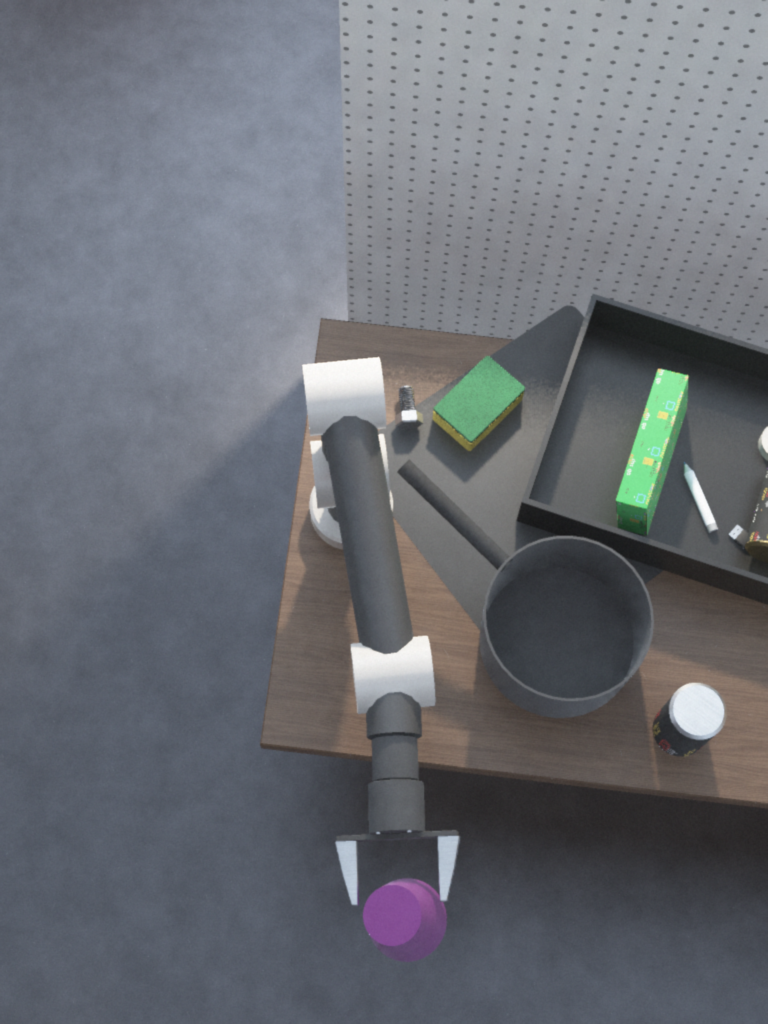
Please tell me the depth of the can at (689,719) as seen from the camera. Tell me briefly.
The camera depth at the can at (689,719) is 1.82 m.

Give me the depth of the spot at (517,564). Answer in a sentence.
Along the camera's viewing axis, the spot at (517,564) is 1.94 m out.

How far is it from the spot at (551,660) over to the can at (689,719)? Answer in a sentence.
The distance from the spot at (551,660) to the can at (689,719) is 0.21 m.

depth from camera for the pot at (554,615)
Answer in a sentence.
Along the camera's viewing axis, the pot at (554,615) is 1.98 m out.

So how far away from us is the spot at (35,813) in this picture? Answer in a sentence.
Seen from the camera, the spot at (35,813) lies at a depth of 2.63 m.

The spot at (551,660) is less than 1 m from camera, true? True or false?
False

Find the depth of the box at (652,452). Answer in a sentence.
The distance between the lens and the box at (652,452) is 1.95 m.

